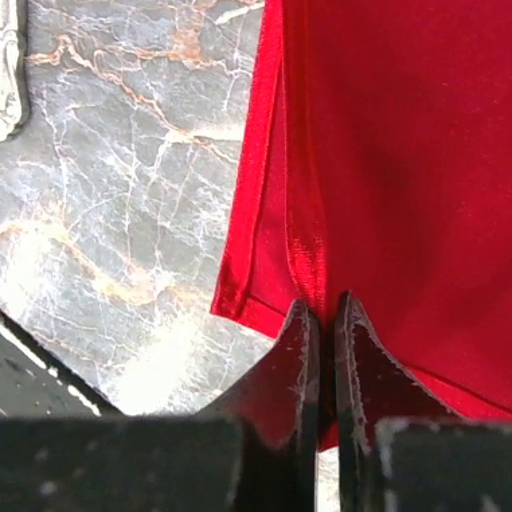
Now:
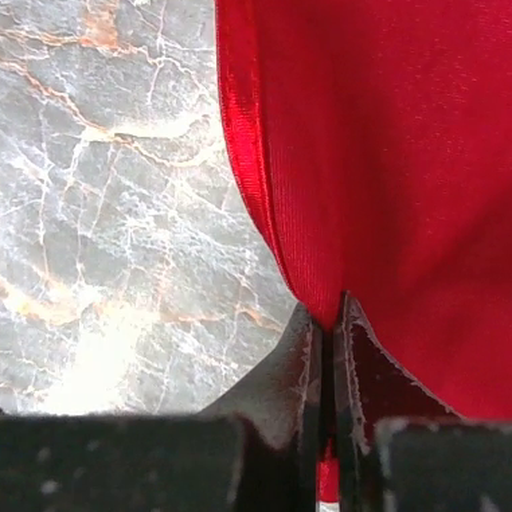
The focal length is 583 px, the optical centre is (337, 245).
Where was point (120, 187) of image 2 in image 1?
[196, 183]
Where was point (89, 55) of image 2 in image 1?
[175, 67]
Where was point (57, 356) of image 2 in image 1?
[134, 334]
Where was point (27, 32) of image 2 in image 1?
[124, 48]
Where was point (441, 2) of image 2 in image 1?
[486, 20]
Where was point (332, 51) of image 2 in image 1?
[387, 65]
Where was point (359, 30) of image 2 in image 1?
[412, 46]
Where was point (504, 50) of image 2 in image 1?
out of view
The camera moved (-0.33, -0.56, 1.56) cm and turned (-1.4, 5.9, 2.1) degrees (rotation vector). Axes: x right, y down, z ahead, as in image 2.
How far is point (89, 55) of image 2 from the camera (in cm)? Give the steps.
In image 1: (175, 67)
Lens distortion: small
Corrected for the turn = (175, 67) rotated by (1.4, -5.9, -2.1) degrees = (100, 52)
Shift in x = 100 - 89 = 11 px
Pixels from centre = 100 - 337 = -237 px
Depth = (focal length * move right - pixels from centre * move ahead) / shift = (583 * (-0.33) - (-237) * 1.56) / 11 = (-192.39 - (-369.72)) / 11 = 177.33 / 11 = 16.1 cm
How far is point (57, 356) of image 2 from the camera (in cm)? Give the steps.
In image 1: (134, 334)
Lens distortion: small
Corrected for the turn = (134, 334) rotated by (1.4, -5.9, -2.1) degrees = (68, 332)
Shift in y = 332 - 356 = -24 px
Pixels from centre = 332 - 245 = 87 px
Depth = (focal length * move down - pixels from centre * move ahead) / shift = (583 * (-0.56) - 87 * 1.56) / (-24) = (-326.48 - 135.72) / (-24) = -462.2 / (-24) = 19.3 cm
